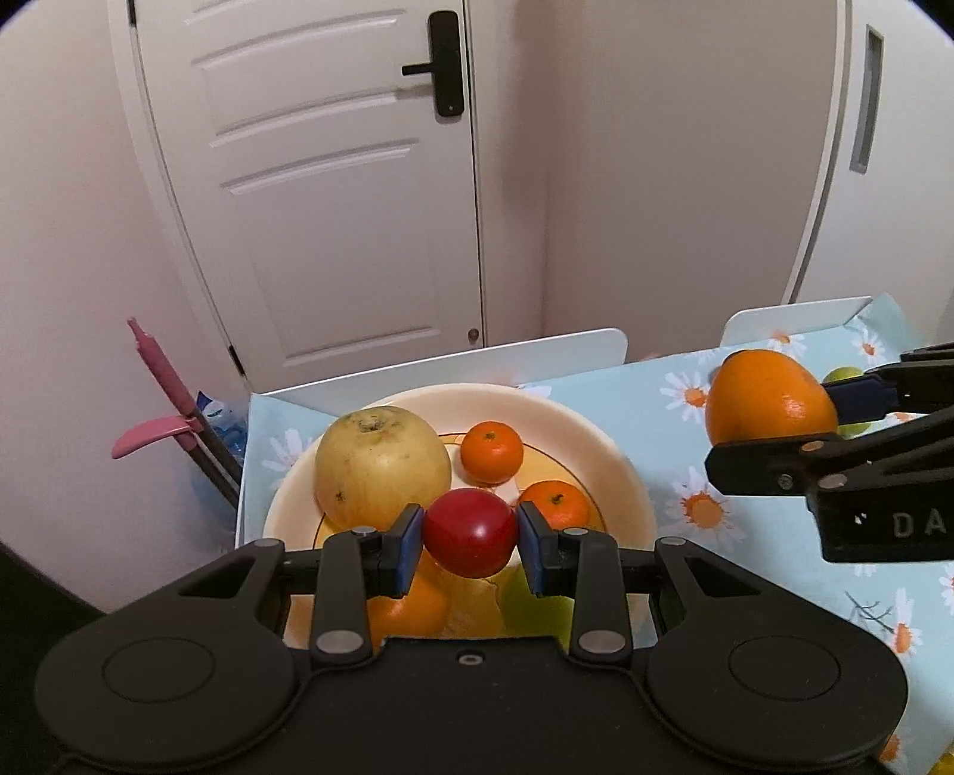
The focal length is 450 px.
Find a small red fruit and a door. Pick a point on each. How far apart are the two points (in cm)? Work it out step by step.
Small red fruit: at (470, 532), depth ≈ 13.3 cm
Door: at (334, 179), depth ≈ 93.1 cm
Gap in the image plane ≈ 68.8 cm
Depth gap = 93.1 - 13.3 = 79.8 cm
Straight-line distance = sqrt(gap in the image plane^2 + depth gap^2) = sqrt(68.8^2 + 79.8^2) = 105.4 cm
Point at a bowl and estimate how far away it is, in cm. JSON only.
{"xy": [620, 471], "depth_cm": 23.2}
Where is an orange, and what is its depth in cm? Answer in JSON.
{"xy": [770, 406], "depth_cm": 12.6}
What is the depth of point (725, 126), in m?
0.425
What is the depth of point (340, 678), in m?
0.053
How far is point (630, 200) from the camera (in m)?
0.722
